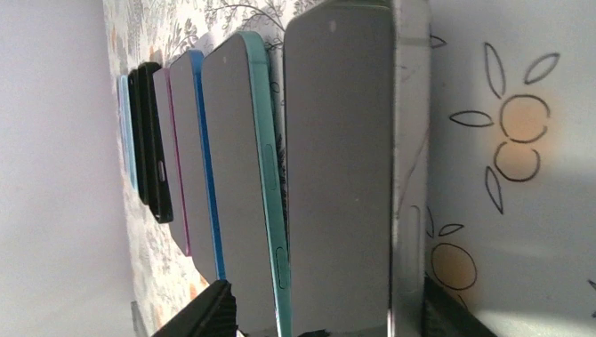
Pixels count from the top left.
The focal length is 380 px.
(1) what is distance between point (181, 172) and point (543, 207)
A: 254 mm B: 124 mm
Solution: A
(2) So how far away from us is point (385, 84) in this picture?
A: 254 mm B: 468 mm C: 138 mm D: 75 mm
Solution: D
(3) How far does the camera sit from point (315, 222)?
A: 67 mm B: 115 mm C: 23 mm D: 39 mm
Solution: B
